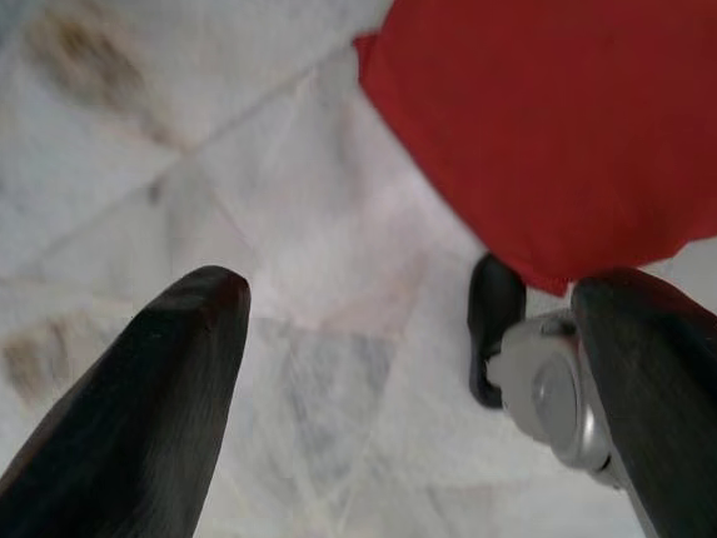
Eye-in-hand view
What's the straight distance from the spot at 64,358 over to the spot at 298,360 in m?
0.32
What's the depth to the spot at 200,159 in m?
0.64
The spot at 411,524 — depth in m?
0.67
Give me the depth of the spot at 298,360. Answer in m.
0.66
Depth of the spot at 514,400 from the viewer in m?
0.35
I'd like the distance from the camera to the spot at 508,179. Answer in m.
0.51
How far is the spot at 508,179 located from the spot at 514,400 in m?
0.25
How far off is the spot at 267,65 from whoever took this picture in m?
0.62
